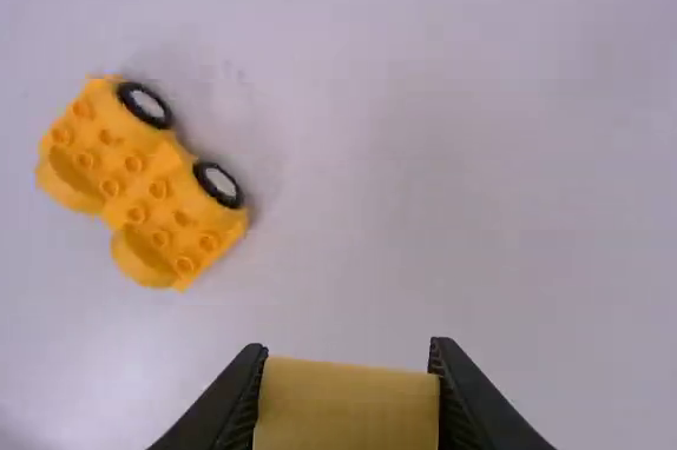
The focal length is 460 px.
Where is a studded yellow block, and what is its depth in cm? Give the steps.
Position in the image: (114, 163)
Edges: (68, 110), (215, 258)
Size in the image = √((215 - 68)² + (258 - 110)²) = 209 px
Actual size ≈ 9.0 cm
Depth = focal length × actual size / size in the image = 460 × 9.0 / 209 = 19.8 cm
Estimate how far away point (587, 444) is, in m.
0.232
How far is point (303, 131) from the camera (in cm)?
21.3
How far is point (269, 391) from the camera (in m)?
0.082
